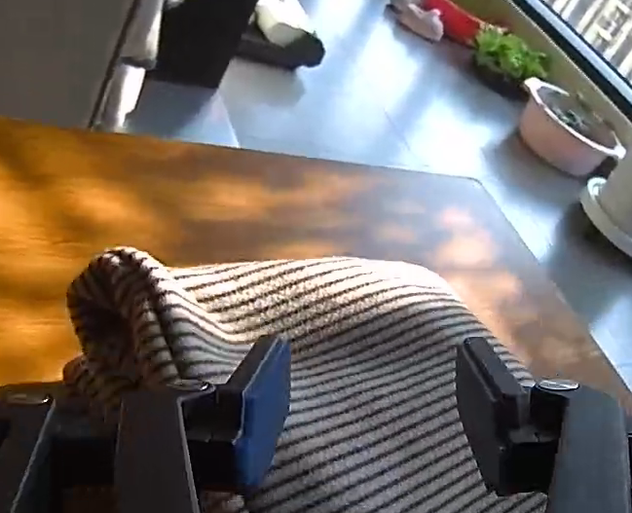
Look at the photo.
3D dist the surface at (184, 126) to the surface at (465, 77) (feet) = 4.1
3D dist the surface at (33, 303) to the surface at (471, 123) (feet) = 6.1
3D dist the surface at (381, 232) to the surface at (419, 98) (feet) = 5.4
further back: the surface at (419, 98) or the surface at (184, 126) = surface at (419, 98)
the surface at (143, 403) vs the surface at (465, 77) nearer = surface at (143, 403)
the surface at (381, 232) depth (from camera) (feet) = 1.3
the surface at (33, 303) z distance from camera (feet) = 0.9
